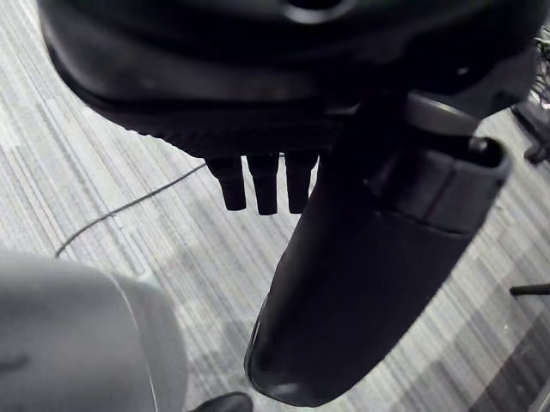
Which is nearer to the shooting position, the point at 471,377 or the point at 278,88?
the point at 278,88

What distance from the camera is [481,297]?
2.407ft

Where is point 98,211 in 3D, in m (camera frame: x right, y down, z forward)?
(-0.430, -0.013, 0.600)

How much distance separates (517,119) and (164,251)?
130.0 cm

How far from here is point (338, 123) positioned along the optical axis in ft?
0.205

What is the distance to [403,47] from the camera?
44 mm

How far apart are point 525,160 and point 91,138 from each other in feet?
4.529

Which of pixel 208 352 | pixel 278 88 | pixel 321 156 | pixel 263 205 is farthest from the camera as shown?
pixel 208 352

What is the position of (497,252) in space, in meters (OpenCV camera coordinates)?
(0.643, 0.108, 0.789)

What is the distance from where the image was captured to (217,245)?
2.088ft

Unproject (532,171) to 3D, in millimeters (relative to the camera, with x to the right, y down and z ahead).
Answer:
(889, -167, 929)

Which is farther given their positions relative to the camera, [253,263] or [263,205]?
[253,263]

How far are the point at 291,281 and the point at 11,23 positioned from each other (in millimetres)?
1114

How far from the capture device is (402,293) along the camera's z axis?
58 millimetres

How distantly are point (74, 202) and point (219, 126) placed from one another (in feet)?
2.319

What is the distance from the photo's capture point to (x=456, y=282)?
2.388ft

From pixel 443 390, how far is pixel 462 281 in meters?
0.288

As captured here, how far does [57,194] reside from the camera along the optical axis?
59.3 cm

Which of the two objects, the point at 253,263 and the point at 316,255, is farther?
the point at 253,263

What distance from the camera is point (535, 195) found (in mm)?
898

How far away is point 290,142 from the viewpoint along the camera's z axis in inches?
2.89

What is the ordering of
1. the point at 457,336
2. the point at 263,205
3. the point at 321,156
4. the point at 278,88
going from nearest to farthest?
1. the point at 278,88
2. the point at 321,156
3. the point at 263,205
4. the point at 457,336

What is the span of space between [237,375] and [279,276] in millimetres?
599
